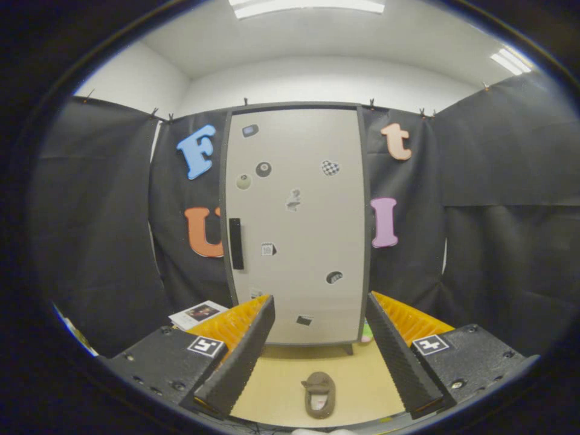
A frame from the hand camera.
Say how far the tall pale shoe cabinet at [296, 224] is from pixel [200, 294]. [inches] 36.2in
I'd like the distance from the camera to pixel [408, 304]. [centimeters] 102.3cm
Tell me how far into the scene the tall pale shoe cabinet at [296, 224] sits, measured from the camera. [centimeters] 50.0cm
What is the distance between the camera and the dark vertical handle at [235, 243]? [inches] 20.3in
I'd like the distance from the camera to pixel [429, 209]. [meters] 0.994m
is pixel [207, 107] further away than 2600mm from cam no
